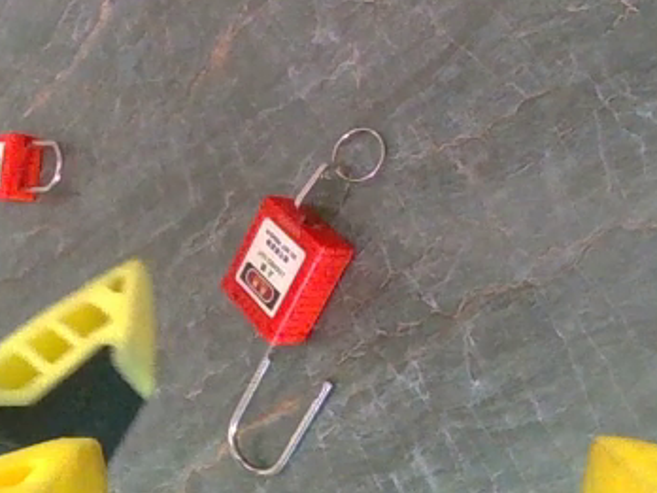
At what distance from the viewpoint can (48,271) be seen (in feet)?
1.411

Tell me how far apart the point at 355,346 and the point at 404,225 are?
5.0cm

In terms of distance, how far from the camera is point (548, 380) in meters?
0.233

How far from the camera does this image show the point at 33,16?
47.3 cm

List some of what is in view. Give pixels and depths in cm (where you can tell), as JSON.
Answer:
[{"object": "red padlock", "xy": [286, 272], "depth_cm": 28.1}, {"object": "key", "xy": [310, 184], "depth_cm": 30.5}, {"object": "metal ring", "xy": [365, 152]}]

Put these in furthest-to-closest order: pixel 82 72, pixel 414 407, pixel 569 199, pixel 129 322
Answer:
1. pixel 82 72
2. pixel 414 407
3. pixel 569 199
4. pixel 129 322

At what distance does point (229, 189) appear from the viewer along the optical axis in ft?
1.102

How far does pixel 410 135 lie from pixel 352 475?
12.8 centimetres

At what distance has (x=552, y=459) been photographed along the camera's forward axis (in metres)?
0.230

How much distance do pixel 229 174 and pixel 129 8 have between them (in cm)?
13.6

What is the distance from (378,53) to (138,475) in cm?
22.7

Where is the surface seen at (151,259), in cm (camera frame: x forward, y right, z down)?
(36.9, -8.7, 0.6)

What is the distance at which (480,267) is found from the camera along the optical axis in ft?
0.825

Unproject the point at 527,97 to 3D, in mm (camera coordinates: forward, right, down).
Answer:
(244, 67, -50)

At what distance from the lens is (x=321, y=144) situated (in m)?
0.303

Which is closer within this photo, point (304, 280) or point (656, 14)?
point (656, 14)

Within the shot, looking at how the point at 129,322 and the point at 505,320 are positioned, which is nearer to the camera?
the point at 129,322

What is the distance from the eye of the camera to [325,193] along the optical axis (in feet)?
0.981
